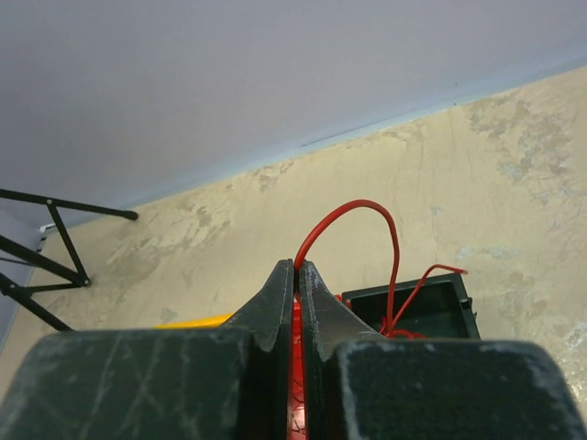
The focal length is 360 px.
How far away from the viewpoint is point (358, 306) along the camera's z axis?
0.380 meters

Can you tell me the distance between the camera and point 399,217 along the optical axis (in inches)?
19.44

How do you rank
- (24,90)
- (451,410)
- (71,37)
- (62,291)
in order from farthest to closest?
(62,291) > (24,90) > (71,37) > (451,410)

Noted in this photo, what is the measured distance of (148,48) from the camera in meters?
0.500

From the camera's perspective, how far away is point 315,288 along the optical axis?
108 mm

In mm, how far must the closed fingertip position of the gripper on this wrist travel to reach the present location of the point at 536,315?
344

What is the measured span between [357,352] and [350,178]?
539mm

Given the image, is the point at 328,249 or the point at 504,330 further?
the point at 328,249

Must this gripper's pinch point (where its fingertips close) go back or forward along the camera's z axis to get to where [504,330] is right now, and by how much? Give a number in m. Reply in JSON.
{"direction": "forward", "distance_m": 0.229}

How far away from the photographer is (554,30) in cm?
51.8

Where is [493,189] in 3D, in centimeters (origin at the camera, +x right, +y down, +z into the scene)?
(25.1, -4.7, 46.7)

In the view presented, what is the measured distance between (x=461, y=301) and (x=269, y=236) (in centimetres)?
30.1

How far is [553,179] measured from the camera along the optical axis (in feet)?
1.462

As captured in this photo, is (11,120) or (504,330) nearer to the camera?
(504,330)

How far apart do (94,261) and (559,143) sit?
770mm

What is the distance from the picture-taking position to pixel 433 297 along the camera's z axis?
1.226ft

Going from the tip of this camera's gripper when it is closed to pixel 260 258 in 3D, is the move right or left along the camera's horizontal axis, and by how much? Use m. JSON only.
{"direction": "left", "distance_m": 0.059}

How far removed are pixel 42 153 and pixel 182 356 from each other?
760 mm

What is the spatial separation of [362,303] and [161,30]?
44.1 centimetres

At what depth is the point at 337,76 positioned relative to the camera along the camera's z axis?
0.553m

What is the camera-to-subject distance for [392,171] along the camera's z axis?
538mm

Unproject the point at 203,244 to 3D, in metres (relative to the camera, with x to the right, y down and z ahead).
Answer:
(-0.161, 0.031, 0.594)

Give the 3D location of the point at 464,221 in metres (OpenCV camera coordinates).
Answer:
(0.208, -0.005, 0.457)

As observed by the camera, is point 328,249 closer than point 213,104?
Yes

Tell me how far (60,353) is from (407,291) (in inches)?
14.06

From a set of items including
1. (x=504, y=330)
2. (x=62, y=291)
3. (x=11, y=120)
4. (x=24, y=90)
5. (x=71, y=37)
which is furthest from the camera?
(x=62, y=291)

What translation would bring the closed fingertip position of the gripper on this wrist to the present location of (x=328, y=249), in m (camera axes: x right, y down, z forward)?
(0.041, 0.016, 0.356)
